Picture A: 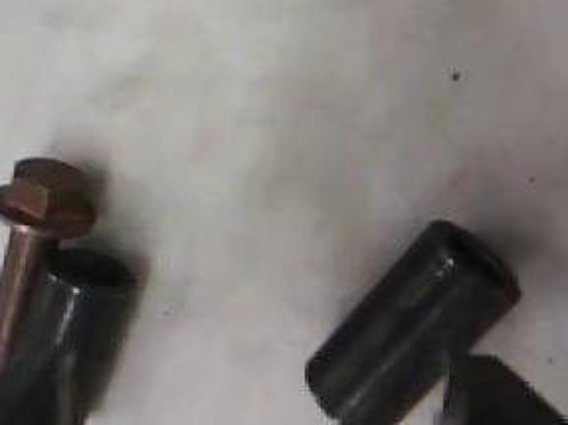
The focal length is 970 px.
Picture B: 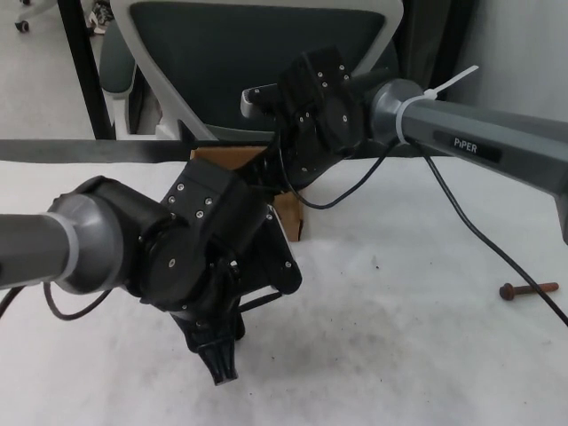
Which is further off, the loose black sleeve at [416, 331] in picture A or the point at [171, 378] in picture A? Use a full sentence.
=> Between the point at [171, 378] in picture A and the loose black sleeve at [416, 331] in picture A, the one that lies farther from the camera is the point at [171, 378] in picture A.
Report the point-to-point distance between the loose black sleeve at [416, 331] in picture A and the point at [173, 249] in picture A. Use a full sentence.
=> The distance from the loose black sleeve at [416, 331] in picture A to the point at [173, 249] in picture A is 5.4 cm.
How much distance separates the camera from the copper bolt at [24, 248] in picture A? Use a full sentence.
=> The copper bolt at [24, 248] in picture A has a depth from the camera of 17.9 cm.
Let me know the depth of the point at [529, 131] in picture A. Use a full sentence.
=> The z-distance from the camera to the point at [529, 131] in picture A is 15.3 cm.
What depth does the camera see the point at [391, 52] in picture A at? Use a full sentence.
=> The camera is separated from the point at [391, 52] in picture A by 16.0 cm.
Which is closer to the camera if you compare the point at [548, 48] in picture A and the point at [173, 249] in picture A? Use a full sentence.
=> The nearer to the camera, of the point at [548, 48] in picture A and the point at [173, 249] in picture A, is the point at [548, 48] in picture A.
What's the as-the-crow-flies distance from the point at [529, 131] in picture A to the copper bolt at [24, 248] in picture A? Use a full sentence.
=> The Euclidean distance from the point at [529, 131] in picture A to the copper bolt at [24, 248] in picture A measures 9.2 cm.
